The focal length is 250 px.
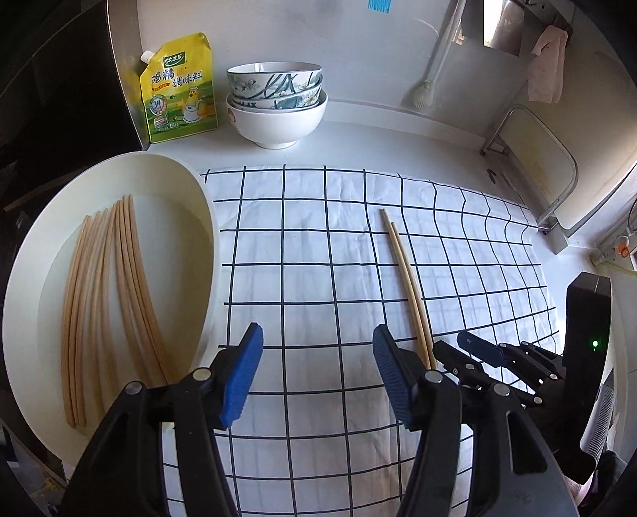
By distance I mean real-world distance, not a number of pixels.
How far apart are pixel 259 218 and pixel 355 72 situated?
0.288 meters

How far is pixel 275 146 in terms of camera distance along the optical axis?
307mm

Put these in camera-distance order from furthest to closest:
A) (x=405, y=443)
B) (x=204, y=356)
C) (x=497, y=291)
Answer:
(x=497, y=291) > (x=405, y=443) > (x=204, y=356)

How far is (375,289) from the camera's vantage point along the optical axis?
0.226 meters

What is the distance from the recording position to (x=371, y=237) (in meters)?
0.254

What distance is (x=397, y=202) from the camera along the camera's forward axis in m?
0.275

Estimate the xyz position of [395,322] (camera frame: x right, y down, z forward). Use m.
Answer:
(0.072, 0.052, 0.214)

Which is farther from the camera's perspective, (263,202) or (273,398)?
(263,202)

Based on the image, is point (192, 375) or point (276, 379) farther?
point (276, 379)

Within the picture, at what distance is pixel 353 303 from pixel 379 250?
0.067 metres

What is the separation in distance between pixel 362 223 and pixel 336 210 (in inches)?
1.23

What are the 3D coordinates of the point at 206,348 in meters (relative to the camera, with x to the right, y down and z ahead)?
(-0.058, 0.043, 0.112)

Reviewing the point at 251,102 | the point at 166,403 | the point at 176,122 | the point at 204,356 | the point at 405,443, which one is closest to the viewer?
the point at 166,403

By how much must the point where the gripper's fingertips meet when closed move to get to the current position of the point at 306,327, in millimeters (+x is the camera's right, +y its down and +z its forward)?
(-10, 16, 72)

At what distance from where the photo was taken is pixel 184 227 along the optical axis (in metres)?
0.206

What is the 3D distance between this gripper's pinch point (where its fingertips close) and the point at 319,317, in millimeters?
77

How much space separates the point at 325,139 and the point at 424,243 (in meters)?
0.215

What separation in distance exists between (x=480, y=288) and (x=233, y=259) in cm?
27.7

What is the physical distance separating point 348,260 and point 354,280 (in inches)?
0.86

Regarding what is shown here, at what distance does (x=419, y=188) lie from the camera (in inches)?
10.66

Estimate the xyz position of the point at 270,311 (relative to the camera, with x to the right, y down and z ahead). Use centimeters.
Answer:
(-4.1, 3.9, 20.5)

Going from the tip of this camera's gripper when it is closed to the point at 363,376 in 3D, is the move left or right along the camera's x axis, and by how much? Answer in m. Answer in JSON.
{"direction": "right", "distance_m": 0.038}

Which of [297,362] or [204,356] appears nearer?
[204,356]

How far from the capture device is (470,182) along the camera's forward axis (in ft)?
1.138

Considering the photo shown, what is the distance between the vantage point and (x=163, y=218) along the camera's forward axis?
20.7 cm

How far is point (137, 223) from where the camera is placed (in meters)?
0.201

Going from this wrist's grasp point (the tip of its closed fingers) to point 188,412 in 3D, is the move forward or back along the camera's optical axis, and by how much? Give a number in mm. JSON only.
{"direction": "back", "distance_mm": 74}
